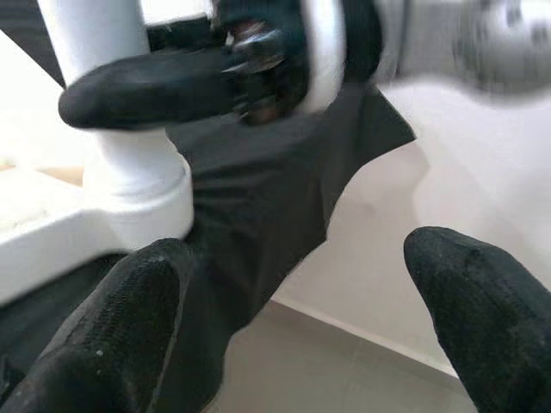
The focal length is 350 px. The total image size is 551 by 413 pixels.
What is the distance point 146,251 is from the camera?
0.09 meters

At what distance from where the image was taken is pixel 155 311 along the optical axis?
0.07 m

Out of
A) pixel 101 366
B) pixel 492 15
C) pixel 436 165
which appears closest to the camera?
pixel 101 366

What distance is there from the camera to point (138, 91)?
0.12 metres

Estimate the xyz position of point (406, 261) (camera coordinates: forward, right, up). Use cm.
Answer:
(10.4, 3.8, -1.7)

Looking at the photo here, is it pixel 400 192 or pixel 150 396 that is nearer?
pixel 150 396

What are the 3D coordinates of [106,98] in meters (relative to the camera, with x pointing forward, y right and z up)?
(0.117, -0.058, 0.036)

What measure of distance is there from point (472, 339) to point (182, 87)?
0.358ft

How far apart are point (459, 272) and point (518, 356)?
0.02m

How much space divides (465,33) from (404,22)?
0.084 feet

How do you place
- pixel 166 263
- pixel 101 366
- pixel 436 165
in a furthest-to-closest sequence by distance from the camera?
pixel 436 165, pixel 166 263, pixel 101 366

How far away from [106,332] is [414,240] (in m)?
0.08

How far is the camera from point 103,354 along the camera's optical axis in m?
0.06

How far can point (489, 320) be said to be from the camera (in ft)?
0.22

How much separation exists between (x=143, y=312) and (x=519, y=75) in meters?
0.16

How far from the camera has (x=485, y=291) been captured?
6.9 cm

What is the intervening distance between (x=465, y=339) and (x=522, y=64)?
122mm

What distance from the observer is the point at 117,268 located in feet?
0.26

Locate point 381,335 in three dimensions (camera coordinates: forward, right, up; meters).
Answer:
(0.836, 0.246, -0.310)

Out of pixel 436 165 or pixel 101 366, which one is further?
pixel 436 165

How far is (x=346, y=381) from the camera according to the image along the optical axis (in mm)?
844

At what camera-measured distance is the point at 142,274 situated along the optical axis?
7.6cm

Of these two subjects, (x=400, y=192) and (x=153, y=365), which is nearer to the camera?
(x=153, y=365)
